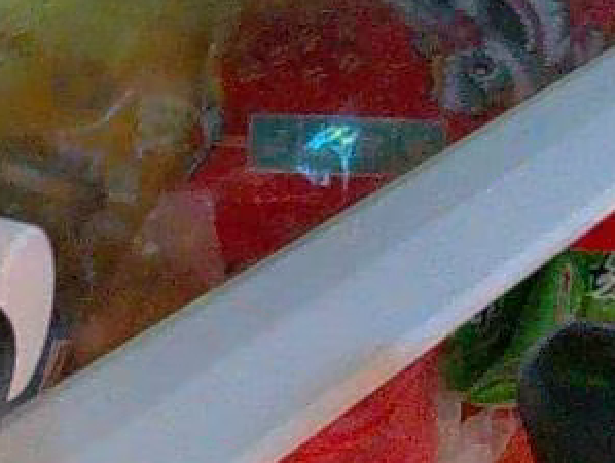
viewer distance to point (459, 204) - 177 mm
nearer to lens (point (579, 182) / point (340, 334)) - point (340, 334)
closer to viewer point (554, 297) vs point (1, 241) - point (1, 241)
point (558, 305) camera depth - 313 mm
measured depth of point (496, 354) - 313 mm
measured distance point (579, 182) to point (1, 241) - 124 mm
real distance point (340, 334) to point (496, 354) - 172 mm
